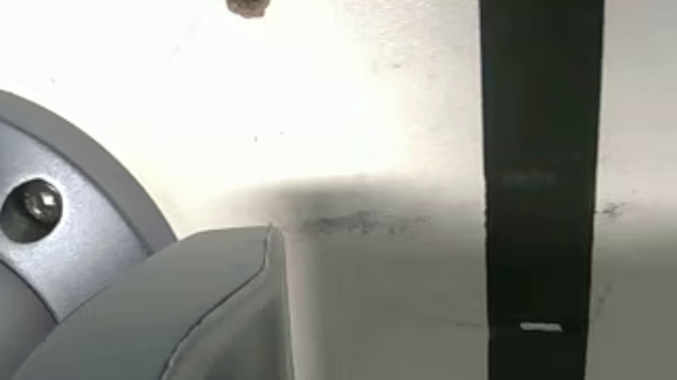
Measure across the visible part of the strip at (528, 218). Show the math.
Real span: about 2.0 cm
Edge pixels: (485, 216), (594, 221)
Span in pixels = sqrt((594 - 485)^2 + (221 - 216)^2) = 109 px
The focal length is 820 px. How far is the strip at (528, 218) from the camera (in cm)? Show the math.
Depth = focal length * real span / span in pixels = 820 * 2.0 / 109 = 15.0 cm
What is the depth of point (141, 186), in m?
0.17
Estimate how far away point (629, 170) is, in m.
0.14
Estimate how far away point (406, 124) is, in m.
0.15
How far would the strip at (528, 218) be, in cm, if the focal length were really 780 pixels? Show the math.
Depth = focal length * real span / span in pixels = 780 * 2.0 / 109 = 14.3 cm
